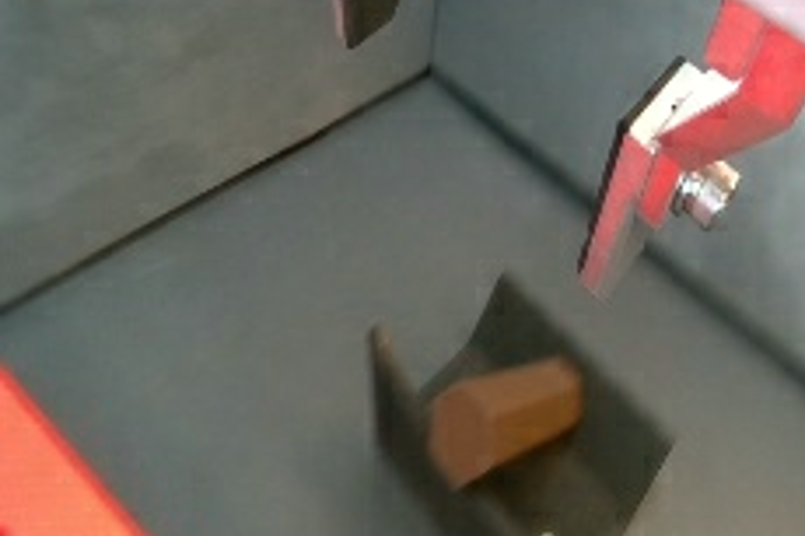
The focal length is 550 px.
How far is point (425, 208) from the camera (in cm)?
42.7
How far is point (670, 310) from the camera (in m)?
0.38
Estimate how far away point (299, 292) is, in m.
0.37
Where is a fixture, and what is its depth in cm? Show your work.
Pixel: (530, 471)
Edge pixels: (435, 510), (611, 377)
Size in the image = √((611 - 435)² + (510 - 377)²) = 221 px
Real size ≈ 11.0 cm
Distance = focal length · real size / size in the image = 550 · 11.0 / 221 = 27.4 cm
